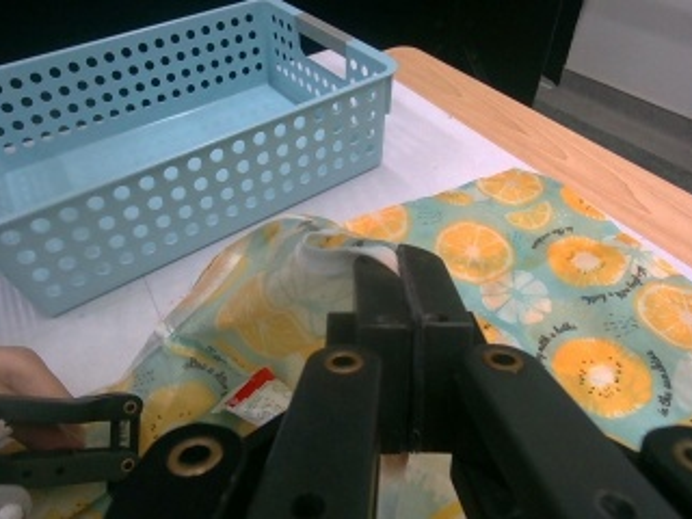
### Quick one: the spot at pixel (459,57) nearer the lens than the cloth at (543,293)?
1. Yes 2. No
2

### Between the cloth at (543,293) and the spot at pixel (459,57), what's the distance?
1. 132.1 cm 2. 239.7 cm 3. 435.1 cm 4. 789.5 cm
1

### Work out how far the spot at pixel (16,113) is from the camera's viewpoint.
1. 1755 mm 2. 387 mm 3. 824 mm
2

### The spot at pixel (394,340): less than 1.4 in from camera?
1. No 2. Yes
1

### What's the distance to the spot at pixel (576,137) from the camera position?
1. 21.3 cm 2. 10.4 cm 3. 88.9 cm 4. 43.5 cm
4

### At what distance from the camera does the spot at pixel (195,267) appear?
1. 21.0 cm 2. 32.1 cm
2

